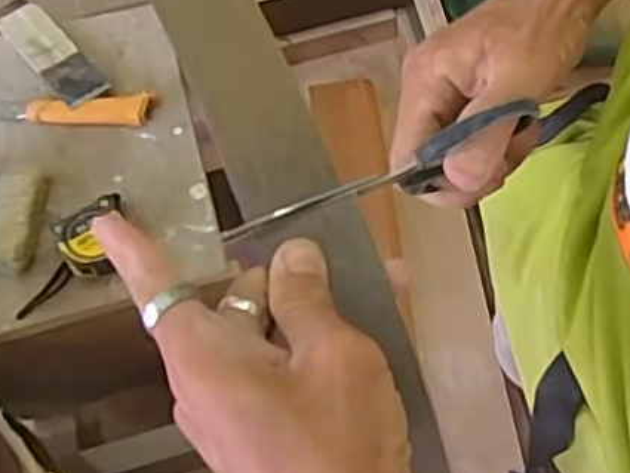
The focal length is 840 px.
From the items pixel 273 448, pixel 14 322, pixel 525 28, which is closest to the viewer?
pixel 273 448

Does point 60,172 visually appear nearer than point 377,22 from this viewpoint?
Yes

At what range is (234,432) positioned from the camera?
10.68 inches

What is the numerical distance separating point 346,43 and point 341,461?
3.653ft

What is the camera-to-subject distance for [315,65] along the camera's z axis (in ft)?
4.31

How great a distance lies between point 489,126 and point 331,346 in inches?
4.21

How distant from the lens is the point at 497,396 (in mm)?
960

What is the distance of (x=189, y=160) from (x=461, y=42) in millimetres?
604

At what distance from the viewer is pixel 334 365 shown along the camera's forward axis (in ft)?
0.90

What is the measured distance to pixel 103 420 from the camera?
1173 mm

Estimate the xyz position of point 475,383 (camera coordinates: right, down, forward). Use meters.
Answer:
(0.183, 0.167, 0.958)

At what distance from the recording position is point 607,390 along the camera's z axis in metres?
0.35

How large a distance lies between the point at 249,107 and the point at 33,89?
696 millimetres

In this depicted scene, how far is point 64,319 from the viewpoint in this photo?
879 mm

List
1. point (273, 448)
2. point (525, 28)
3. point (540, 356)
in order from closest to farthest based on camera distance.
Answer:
point (273, 448) < point (525, 28) < point (540, 356)

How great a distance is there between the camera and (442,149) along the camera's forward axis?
32.2 cm

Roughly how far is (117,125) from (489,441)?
53.6cm

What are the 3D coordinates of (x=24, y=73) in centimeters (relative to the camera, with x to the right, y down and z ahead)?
(-31.5, -18.1, 96.8)

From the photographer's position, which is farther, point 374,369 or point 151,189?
point 151,189

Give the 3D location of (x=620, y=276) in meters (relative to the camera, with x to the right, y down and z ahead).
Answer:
(0.128, 0.017, 0.342)

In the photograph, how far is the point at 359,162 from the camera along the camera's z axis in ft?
3.39

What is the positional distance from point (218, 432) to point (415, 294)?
2.405 feet

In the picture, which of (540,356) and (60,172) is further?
(60,172)
